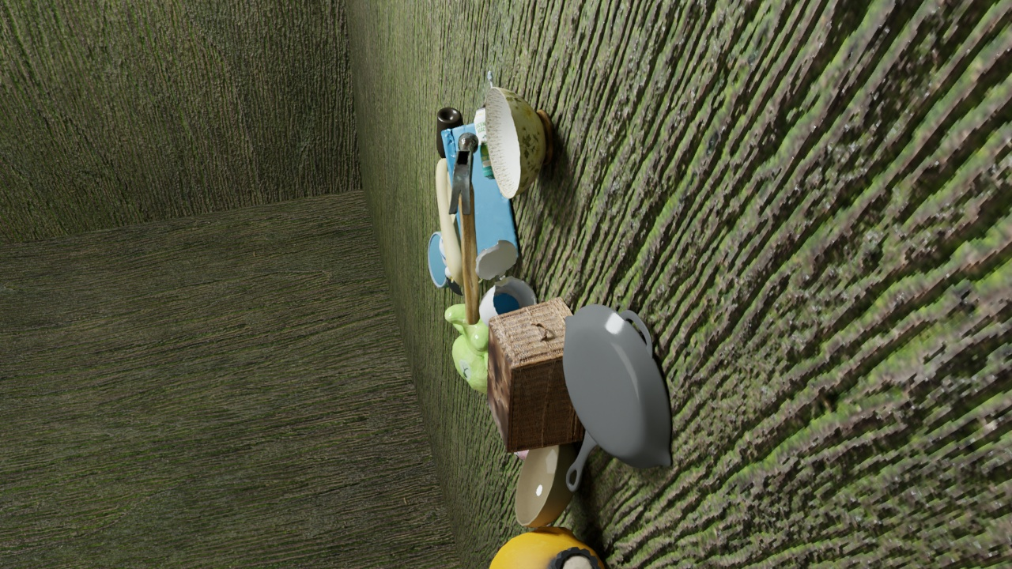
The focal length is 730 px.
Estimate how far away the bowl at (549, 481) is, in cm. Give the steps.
Opposite edges: (548, 446), (540, 527)
Physical span across the line of sight ≈ 12.2 cm
Apparent span = √((548 - 540)² + (527 - 446)²) = 81 px
Depth = focal length × physical span / apparent span = 730 × 12.2 / 81 = 110.0 cm
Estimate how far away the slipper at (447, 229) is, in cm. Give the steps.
Opposite edges: (440, 158), (456, 282)
Physical span across the line of sight ≈ 22.7 cm
Apparent span = √((456 - 440)² + (282 - 158)²) = 125 px
Depth = focal length × physical span / apparent span = 730 × 22.7 / 125 = 132.6 cm
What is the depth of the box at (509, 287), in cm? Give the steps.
Opposite edges: (484, 249), (509, 312)
Physical span across the line of sight ≈ 10.7 cm
Apparent span = √((509 - 484)² + (312 - 249)²) = 68 px
Depth = focal length × physical span / apparent span = 730 × 10.7 / 68 = 114.9 cm
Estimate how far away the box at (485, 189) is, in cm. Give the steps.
Opposite edges: (469, 123), (516, 248)
Physical span across the line of sight ≈ 22.1 cm
Apparent span = √((516 - 469)² + (248 - 123)²) = 134 px
Depth = focal length × physical span / apparent span = 730 × 22.1 / 134 = 120.4 cm
